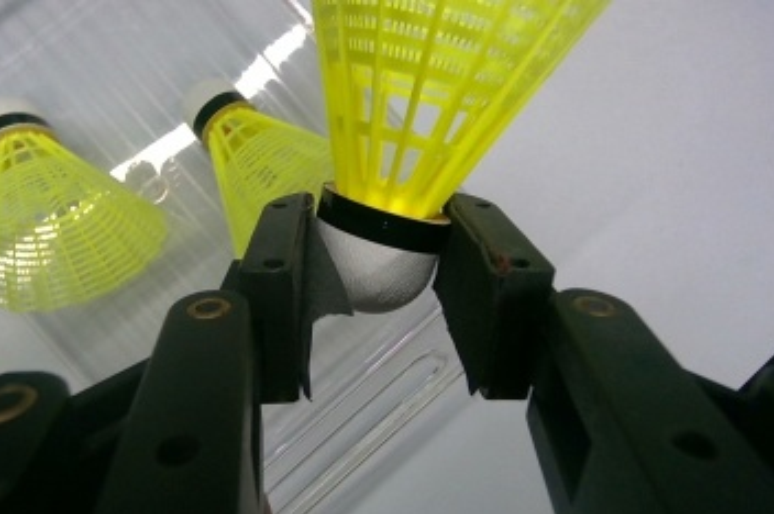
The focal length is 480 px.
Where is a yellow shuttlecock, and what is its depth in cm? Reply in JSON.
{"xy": [271, 159], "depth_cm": 16.3}
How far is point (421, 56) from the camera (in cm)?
8.4
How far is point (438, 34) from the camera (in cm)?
8.4
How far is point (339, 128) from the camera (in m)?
0.09
